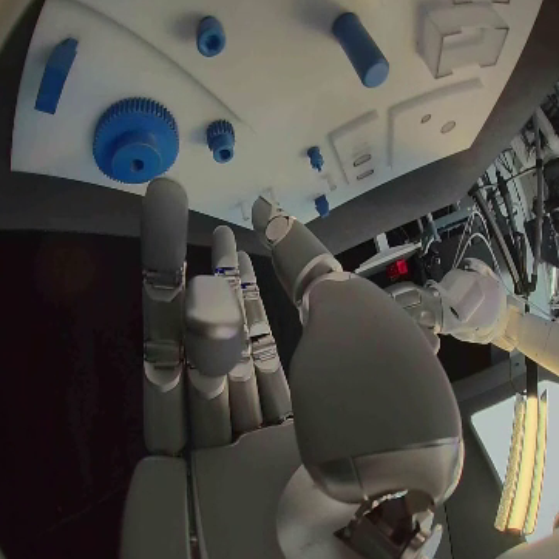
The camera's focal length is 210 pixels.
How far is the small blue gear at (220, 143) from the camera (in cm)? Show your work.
Real size ≈ 2.6 cm
Edge pixels: (220, 121), (220, 162)
Size in pixels = 162 - 121 = 41 px
Depth = focal length * real size / size in pixels = 210 * 2.6 / 41 = 13.3 cm
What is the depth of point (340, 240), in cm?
58.1
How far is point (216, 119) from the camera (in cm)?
12.5
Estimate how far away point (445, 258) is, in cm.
132.3
